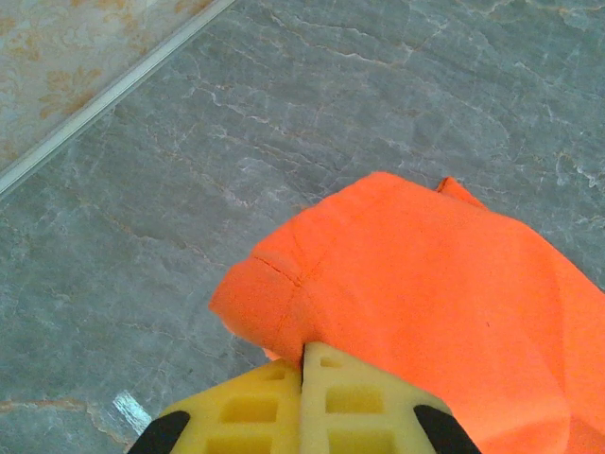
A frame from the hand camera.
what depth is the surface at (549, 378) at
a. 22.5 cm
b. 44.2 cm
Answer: a.
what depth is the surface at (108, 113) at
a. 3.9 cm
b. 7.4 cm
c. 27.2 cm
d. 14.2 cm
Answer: c.
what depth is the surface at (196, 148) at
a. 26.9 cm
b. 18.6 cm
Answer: a.
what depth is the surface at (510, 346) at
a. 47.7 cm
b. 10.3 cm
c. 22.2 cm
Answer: c.
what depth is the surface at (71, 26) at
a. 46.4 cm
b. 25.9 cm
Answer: b.
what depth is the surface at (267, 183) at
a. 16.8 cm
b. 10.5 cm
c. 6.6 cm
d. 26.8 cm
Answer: d.
